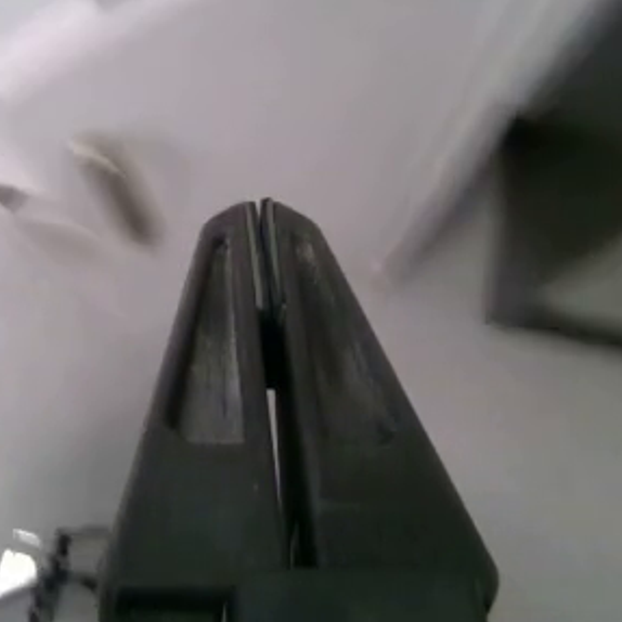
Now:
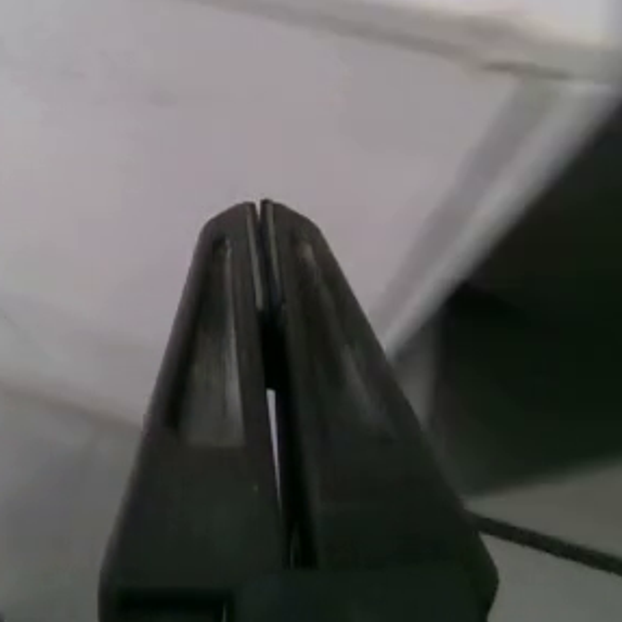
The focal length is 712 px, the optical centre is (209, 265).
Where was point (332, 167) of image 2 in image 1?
out of view
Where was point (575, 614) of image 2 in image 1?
out of view
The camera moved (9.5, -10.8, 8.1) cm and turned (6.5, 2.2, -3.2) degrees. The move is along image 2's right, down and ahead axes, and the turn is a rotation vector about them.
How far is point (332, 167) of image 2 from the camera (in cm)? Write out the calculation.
In image 1: out of view, so can't triangulate
Depth by eye ≈ 28.9 cm
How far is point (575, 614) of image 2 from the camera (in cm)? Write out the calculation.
In image 1: out of view, so can't triangulate
Depth by eye ≈ 87.5 cm
